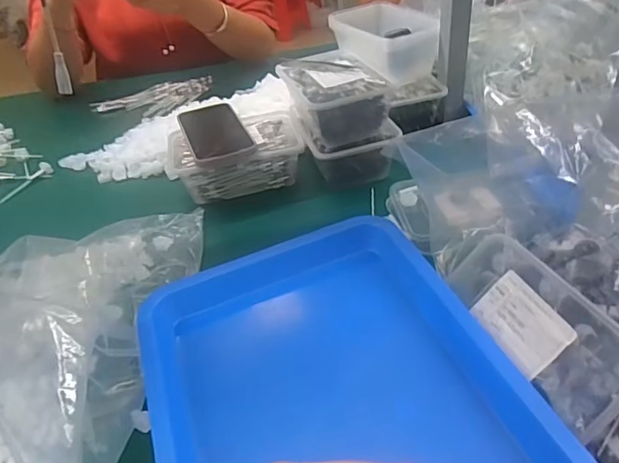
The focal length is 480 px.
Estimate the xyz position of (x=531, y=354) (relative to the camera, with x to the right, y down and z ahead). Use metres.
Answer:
(0.170, 0.094, 0.359)

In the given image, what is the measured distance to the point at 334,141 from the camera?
605 mm

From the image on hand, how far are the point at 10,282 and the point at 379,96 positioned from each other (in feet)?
1.473

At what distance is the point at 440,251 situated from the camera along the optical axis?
18.35 inches

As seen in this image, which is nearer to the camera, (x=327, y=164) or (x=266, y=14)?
(x=327, y=164)

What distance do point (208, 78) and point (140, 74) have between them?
173 mm

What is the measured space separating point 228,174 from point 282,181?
7.4 centimetres

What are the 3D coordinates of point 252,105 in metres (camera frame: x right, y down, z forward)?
(-0.086, -0.192, 0.745)

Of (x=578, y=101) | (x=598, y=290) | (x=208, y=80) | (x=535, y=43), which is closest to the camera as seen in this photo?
(x=598, y=290)

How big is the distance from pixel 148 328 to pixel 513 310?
31.0cm

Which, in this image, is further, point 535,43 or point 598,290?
point 535,43

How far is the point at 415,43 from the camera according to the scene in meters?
0.693

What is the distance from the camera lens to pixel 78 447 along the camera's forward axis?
0.376m

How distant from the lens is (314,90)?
1.947 ft

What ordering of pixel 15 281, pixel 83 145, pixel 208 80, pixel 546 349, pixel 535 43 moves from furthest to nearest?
pixel 208 80
pixel 83 145
pixel 535 43
pixel 15 281
pixel 546 349

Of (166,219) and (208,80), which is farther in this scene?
(208,80)

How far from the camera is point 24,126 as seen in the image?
34.77 inches

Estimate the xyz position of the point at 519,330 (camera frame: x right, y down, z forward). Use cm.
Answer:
(16.7, 7.9, 37.3)

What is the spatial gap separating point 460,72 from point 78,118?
67.8cm

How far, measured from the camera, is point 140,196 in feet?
2.316

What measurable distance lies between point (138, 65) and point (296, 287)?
0.733m

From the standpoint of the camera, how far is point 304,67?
0.649m

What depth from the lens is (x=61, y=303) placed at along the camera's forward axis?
1.588 feet
